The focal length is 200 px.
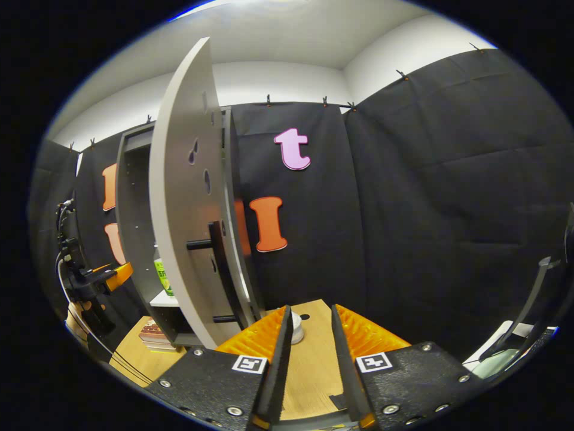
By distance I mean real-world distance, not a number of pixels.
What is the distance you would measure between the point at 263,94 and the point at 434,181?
47.3 centimetres

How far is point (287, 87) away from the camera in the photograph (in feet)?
1.47

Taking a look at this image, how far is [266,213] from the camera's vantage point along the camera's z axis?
30.0cm

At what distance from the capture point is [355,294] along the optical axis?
12.79 inches

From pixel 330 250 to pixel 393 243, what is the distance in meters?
0.11

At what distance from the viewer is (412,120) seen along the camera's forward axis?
20.4cm

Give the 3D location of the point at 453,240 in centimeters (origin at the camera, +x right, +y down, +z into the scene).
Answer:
(20.5, 3.4, 16.8)

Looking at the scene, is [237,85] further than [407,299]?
Yes

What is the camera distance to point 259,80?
1.375ft

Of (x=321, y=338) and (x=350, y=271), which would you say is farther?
(x=350, y=271)

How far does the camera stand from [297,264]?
30.9 cm

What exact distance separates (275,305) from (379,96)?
465 millimetres

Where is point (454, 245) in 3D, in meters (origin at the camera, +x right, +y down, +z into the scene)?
(0.206, 0.041, 0.165)

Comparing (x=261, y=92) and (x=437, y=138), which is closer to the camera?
(x=437, y=138)

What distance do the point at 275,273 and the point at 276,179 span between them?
0.17 m

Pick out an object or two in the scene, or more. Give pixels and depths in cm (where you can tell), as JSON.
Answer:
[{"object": "books", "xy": [154, 335]}, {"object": "door", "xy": [188, 197]}, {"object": "tabletop", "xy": [313, 365]}, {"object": "bottle", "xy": [164, 278], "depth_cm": 14.5}]

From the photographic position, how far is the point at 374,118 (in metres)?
0.28

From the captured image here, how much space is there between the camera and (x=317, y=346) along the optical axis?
0.17 metres
